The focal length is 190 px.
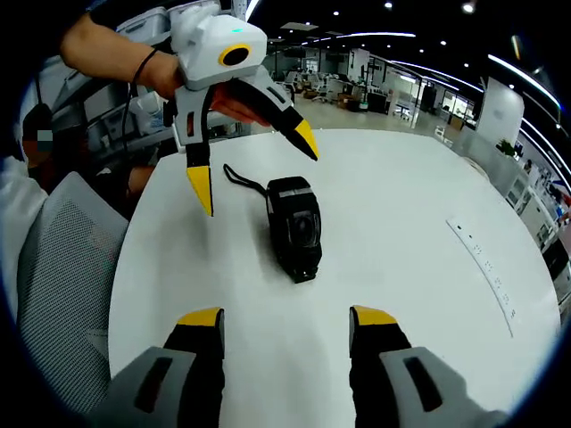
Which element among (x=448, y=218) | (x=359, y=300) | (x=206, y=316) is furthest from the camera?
(x=448, y=218)

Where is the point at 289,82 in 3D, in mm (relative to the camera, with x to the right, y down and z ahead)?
(34, -3377, 3767)

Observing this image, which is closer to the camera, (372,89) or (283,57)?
(372,89)

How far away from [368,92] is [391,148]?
4575 millimetres

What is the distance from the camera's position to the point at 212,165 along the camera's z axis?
383 millimetres

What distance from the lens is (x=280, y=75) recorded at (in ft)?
15.132

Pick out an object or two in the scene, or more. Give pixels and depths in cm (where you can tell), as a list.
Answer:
- tape measure [294, 226]: 17.5 cm
- grey mesh chair [62, 295]

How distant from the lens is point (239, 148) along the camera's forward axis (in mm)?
440

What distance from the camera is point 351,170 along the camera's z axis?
1.199 ft

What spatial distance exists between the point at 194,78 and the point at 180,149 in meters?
0.066

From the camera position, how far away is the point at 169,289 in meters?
0.186

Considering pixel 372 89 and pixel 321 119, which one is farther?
pixel 372 89

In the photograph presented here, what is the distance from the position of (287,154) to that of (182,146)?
29.5cm

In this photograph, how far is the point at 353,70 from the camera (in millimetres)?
3832

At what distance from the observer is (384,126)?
10.094 ft

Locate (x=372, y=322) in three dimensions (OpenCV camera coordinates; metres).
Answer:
(0.043, 0.053, 0.080)

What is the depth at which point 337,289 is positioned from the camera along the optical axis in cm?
19.5

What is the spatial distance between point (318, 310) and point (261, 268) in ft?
0.265
